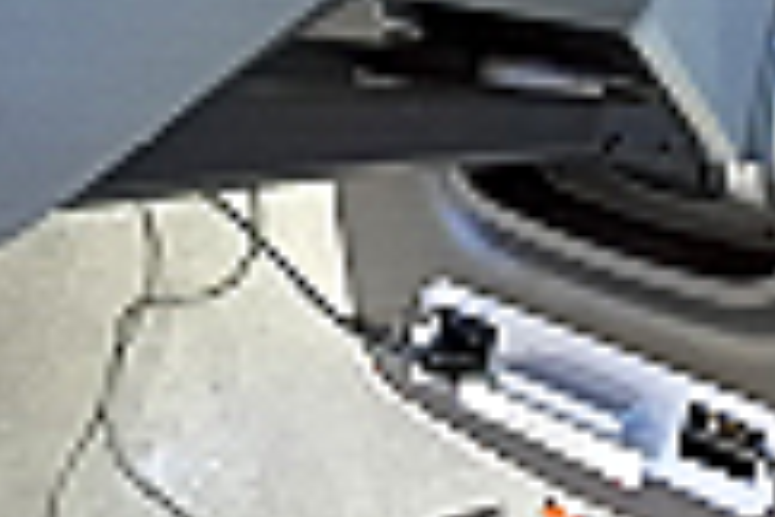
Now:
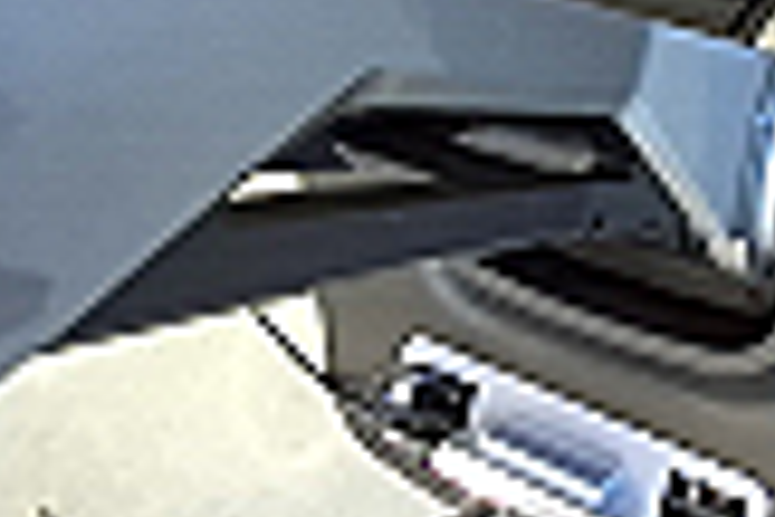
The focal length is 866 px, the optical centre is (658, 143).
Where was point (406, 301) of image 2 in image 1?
[427, 244]
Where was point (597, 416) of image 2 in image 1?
[610, 349]
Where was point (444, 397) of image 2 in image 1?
[465, 338]
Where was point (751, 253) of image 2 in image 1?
[767, 186]
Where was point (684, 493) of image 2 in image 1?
[703, 425]
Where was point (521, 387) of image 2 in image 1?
[542, 328]
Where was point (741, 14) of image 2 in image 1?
out of view
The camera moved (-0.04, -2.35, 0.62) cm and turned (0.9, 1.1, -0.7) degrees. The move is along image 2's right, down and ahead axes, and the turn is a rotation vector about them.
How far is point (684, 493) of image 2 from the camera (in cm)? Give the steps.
Same point in image 1: (703, 425)
Lens distortion: small
Without the rotation = (703, 425) rotated by (-0.9, -1.1, 0.7) degrees = (683, 440)
Disparity in y = 440 − 493 = -53 px
Pixels from centre = 440 − 143 = 297 px
Depth = (focal length × move down − pixels from centre × move ahead) ÷ disparity = (866 × (-2.35) − 297 × 0.62) ÷ (-53) = (-2035.1 − 184.14) ÷ (-53) = -2219.24 ÷ (-53) = 41.9 cm
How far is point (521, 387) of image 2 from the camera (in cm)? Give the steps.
Same point in image 1: (542, 328)
Lens distortion: small
Without the rotation = (542, 328) rotated by (-0.9, -1.1, 0.7) degrees = (522, 341)
Disparity in y = 341 − 387 = -46 px
Pixels from centre = 341 − 143 = 198 px
Depth = (focal length × move down − pixels from centre × move ahead) ÷ disparity = (866 × (-2.35) − 198 × 0.62) ÷ (-46) = (-2035.1 − 122.76) ÷ (-46) = -2157.86 ÷ (-46) = 46.9 cm
